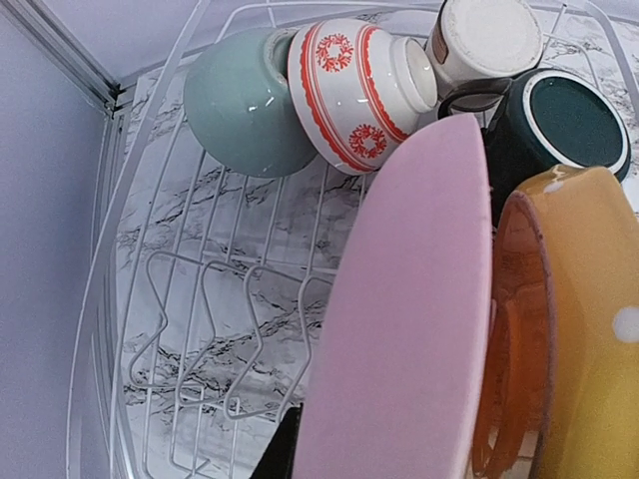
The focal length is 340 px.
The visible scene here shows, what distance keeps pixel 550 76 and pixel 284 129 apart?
0.16 metres

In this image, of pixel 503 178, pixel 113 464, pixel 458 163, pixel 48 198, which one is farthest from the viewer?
pixel 48 198

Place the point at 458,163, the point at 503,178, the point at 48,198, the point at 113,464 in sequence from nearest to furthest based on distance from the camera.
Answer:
the point at 458,163 < the point at 503,178 < the point at 113,464 < the point at 48,198

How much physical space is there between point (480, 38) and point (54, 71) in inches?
17.25

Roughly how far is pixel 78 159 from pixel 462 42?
1.360 feet

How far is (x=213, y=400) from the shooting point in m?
0.24

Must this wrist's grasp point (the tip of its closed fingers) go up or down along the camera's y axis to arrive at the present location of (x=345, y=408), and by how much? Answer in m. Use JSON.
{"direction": "up", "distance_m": 0.025}

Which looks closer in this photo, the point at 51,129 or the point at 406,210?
the point at 406,210

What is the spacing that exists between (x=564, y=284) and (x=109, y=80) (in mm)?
505

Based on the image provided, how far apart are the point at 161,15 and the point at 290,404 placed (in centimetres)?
41.6

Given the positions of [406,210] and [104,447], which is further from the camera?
[104,447]

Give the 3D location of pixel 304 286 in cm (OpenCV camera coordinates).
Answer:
(-1.6, 3.0, 24.6)

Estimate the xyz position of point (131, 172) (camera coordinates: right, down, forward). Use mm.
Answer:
(-198, -76, 300)

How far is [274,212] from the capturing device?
0.861ft

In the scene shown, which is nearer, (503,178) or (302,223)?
(503,178)

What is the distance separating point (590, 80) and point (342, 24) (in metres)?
0.30

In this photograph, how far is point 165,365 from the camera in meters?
0.25

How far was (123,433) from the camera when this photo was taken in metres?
0.24

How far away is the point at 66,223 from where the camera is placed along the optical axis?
0.30 meters

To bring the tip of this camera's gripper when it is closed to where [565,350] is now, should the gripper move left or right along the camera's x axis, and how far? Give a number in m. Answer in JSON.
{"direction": "right", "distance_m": 0.047}

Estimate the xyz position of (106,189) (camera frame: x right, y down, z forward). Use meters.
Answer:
(-0.252, -0.066, 0.328)

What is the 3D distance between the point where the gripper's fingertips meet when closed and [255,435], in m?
0.17

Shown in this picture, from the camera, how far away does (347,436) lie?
1.96 inches

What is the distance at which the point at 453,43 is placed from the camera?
0.16m

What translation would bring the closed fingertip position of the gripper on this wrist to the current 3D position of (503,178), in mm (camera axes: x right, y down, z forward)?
(97, -91, 73)

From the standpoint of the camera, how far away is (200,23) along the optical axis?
315 mm

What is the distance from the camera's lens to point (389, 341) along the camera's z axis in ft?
0.17
